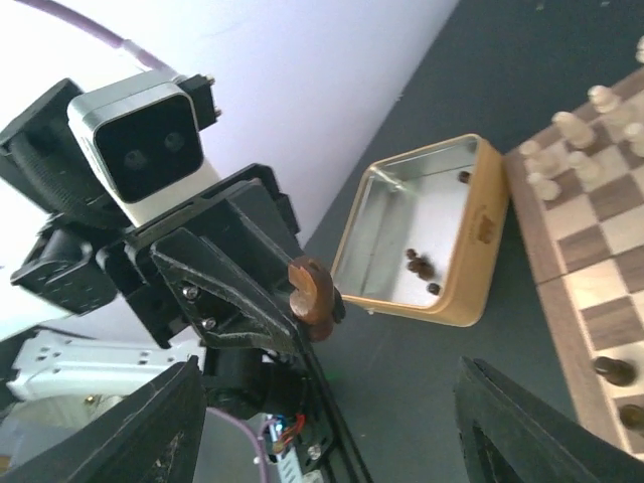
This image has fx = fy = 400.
What's the depth of the spot at (401, 132) in this frame (metres)? Just the number. 0.598
What's the depth of the spot at (558, 310) in this frame (metres)? Just the number. 0.284
What's the depth of the tan-rimmed tray near (481, 236) in this frame (metres)? Just the number. 0.366
What's the depth of the spot at (552, 329) in this frame (metres)? Just the number. 0.283
